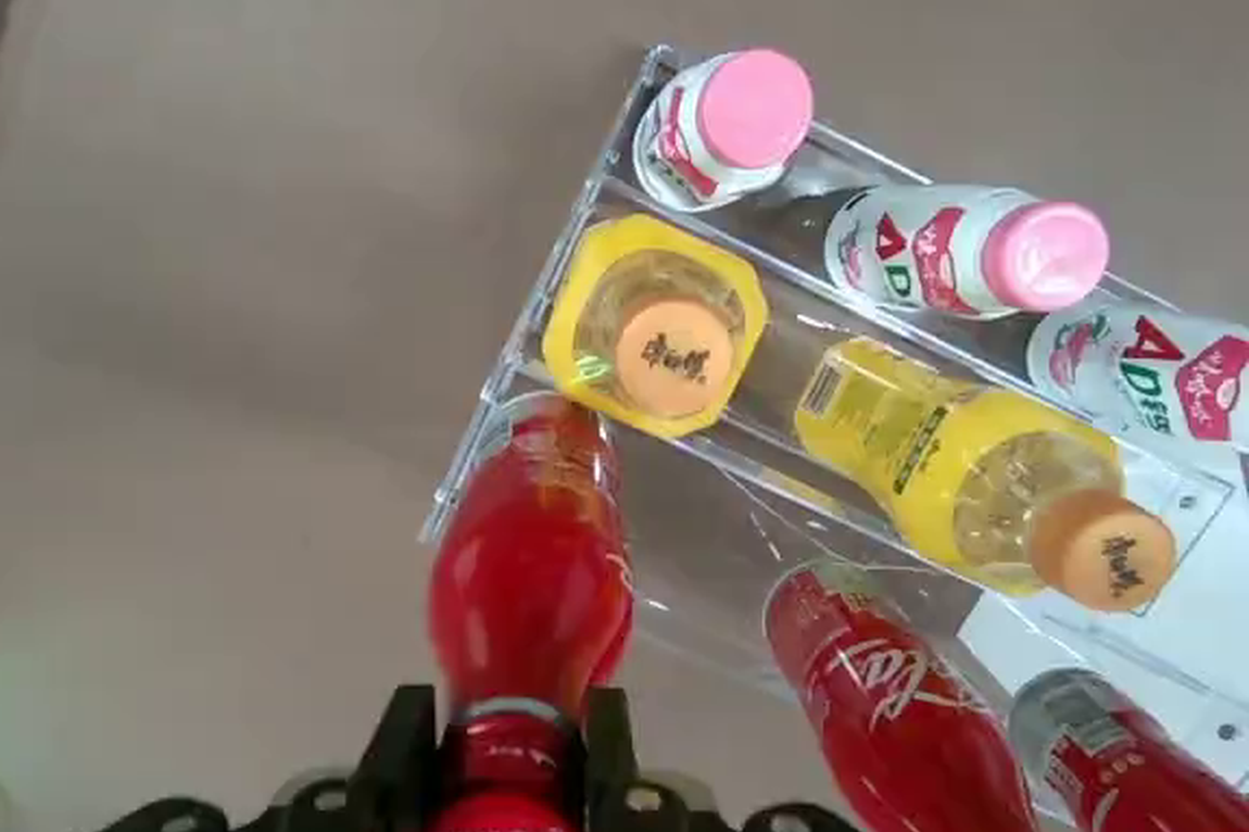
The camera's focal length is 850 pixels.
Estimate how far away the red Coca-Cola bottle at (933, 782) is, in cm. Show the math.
True size ≈ 4.4 cm
Endpoints: (865, 820), (1004, 743)
Apparent size = √((1004 - 865)² + (820 - 743)²) = 159 px
Distance from the camera = focal length × true size / apparent size = 850 × 4.4 / 159 = 23.5 cm
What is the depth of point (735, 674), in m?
0.568
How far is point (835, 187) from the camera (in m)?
0.483
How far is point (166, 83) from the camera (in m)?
0.486
